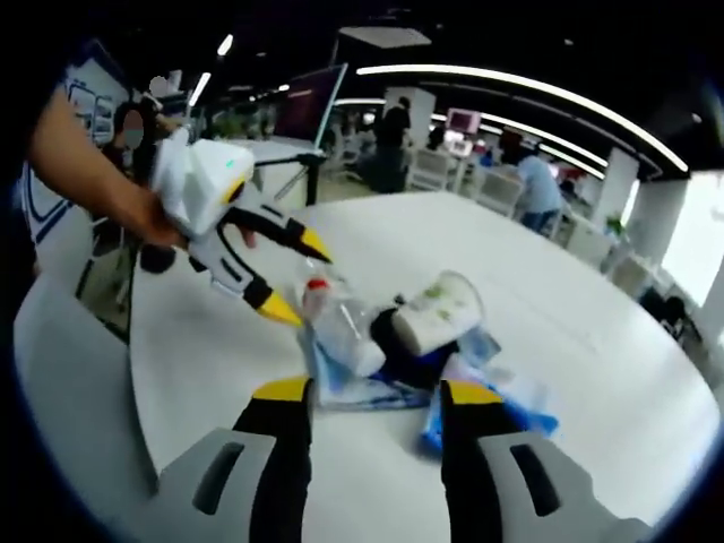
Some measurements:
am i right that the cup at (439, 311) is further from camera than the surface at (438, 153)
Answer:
nope
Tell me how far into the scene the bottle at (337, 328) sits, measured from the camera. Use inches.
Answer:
Around 8.8 in.
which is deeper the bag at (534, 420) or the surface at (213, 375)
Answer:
The surface at (213, 375), I'd say.
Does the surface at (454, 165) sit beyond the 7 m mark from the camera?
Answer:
nope
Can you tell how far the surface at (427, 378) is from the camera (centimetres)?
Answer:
Looks like 22.1 cm.
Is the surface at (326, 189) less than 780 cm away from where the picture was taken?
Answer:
yep
